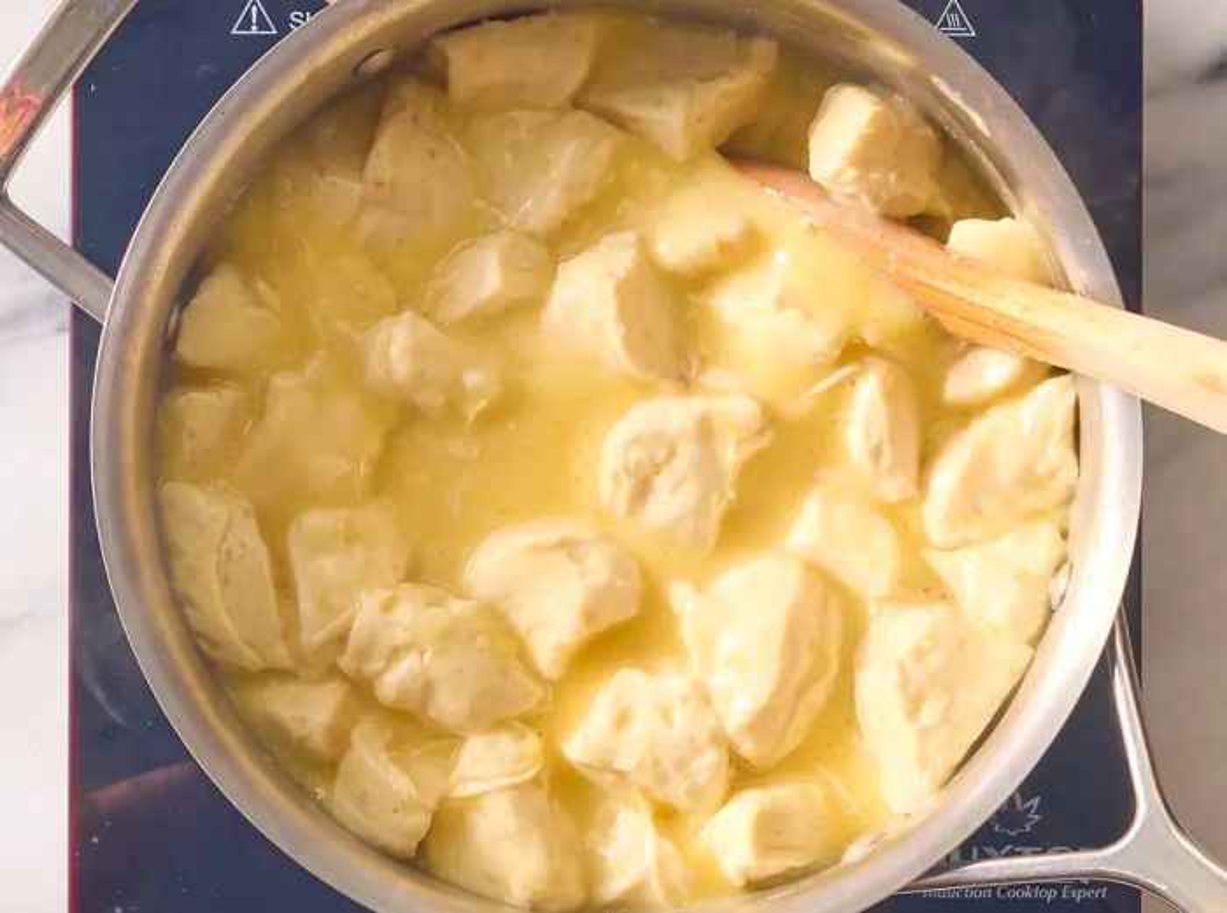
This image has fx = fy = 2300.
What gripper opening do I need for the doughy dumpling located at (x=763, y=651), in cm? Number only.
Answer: 3.6
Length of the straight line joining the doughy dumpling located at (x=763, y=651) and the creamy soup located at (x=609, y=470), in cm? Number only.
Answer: 5.8
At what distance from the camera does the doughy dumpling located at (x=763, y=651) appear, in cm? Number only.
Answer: 55.4
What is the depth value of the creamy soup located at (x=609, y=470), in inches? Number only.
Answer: 22.2
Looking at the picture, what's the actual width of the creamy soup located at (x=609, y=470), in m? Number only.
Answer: 0.225
